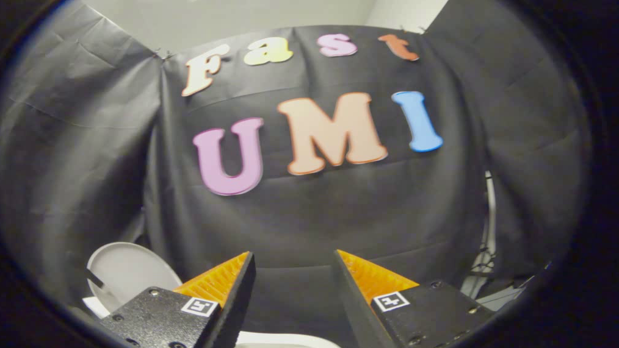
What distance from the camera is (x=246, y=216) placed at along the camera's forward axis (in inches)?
24.31

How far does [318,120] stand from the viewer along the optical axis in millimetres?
675

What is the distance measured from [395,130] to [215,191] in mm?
703

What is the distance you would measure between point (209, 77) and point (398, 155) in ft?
2.959

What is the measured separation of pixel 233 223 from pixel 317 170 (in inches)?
13.78

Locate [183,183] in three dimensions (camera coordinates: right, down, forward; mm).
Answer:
(-480, 46, 642)

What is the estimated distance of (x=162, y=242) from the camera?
0.553 metres

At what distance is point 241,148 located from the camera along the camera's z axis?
2.180 ft

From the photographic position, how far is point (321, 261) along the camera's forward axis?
0.581 metres

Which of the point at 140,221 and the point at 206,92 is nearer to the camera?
the point at 140,221

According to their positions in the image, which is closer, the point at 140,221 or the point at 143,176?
the point at 140,221

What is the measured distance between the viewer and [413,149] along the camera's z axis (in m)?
0.655

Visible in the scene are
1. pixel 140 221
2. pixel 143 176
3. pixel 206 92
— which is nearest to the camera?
pixel 140 221

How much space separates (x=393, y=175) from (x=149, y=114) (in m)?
1.075

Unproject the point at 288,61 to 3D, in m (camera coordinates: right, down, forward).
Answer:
(-0.084, -0.570, 0.734)

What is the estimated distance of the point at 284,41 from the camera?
758 mm

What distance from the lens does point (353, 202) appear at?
62.2cm
